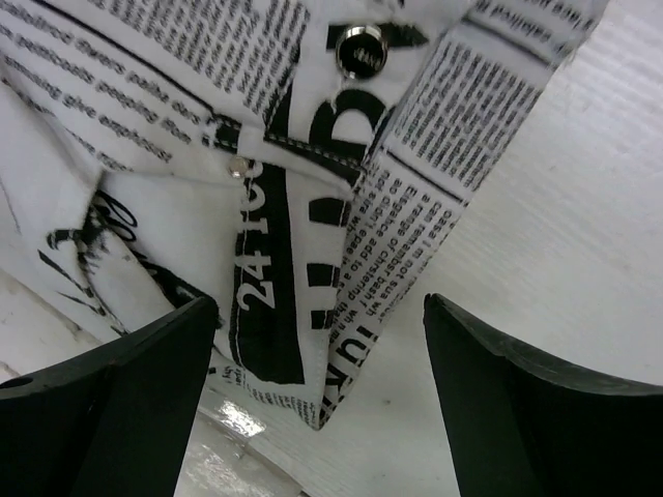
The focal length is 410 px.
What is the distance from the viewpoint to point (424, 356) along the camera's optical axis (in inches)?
6.79

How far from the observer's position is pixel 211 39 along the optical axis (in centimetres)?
13.4

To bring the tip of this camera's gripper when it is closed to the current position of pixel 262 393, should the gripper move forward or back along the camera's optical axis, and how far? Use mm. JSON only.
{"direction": "forward", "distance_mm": 35}

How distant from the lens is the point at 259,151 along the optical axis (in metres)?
0.14

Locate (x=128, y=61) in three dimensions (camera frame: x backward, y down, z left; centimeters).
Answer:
(-12.9, -6.0, 6.5)

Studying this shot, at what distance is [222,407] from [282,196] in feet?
0.40

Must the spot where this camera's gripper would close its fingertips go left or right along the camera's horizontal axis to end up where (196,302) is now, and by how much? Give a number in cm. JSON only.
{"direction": "left", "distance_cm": 4.0}

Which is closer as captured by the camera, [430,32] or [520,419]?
[520,419]

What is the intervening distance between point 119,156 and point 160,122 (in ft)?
0.06

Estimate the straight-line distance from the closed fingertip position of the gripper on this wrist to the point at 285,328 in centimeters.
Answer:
2.2

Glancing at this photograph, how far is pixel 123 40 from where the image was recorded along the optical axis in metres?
0.13

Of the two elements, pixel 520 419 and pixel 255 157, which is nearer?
pixel 520 419

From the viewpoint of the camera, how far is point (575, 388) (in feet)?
0.21

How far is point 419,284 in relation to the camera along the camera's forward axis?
0.16 m

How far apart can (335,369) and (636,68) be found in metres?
0.15

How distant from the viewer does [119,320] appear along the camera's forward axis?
0.17 meters

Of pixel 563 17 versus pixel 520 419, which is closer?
pixel 520 419

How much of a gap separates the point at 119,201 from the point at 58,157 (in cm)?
2.4

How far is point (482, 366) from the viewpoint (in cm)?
9.1

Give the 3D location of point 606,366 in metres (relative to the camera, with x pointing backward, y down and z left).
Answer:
(-0.155, 0.044, -0.105)

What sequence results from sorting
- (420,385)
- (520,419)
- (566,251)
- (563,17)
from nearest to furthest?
(520,419)
(563,17)
(566,251)
(420,385)

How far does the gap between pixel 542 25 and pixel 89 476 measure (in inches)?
6.59

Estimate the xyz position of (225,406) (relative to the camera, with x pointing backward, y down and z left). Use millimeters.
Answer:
(-206, 78, 55)

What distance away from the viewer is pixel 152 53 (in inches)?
5.14

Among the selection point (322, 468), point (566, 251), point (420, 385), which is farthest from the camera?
point (322, 468)

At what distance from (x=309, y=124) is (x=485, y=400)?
104 mm

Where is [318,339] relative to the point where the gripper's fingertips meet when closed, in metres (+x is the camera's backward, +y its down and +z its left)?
(-0.012, 0.015, 0.001)
